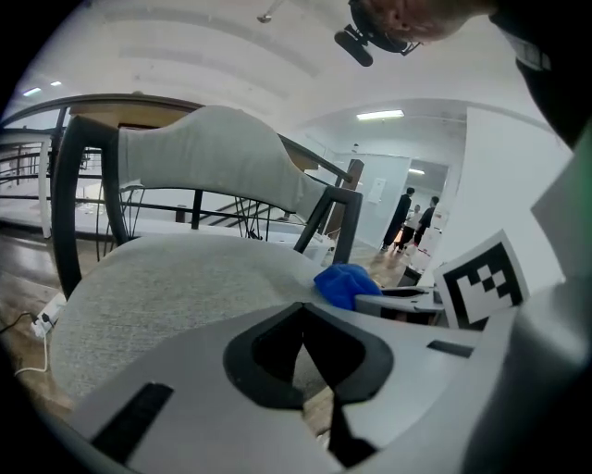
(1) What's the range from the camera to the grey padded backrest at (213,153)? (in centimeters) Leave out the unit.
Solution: 31.5
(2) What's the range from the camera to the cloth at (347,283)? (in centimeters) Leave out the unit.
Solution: 19.0
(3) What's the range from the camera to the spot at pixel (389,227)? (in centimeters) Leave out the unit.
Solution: 316.0
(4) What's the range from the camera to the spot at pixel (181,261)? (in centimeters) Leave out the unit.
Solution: 17.5
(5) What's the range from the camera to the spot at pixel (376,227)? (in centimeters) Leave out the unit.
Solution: 328.9
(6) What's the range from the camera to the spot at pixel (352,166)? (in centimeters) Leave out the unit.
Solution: 168.2
